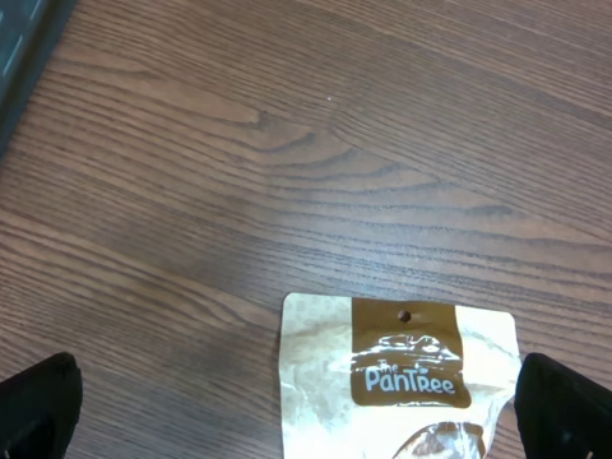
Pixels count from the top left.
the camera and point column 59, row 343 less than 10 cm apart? No.
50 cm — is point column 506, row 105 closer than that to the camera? Yes.
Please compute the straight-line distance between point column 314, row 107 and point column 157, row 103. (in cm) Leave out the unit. 10.7
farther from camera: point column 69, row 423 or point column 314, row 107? point column 314, row 107
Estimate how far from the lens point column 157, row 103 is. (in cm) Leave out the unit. 27.7
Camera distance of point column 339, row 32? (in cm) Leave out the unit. 29.6
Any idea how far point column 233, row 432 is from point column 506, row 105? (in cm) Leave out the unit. 29.1
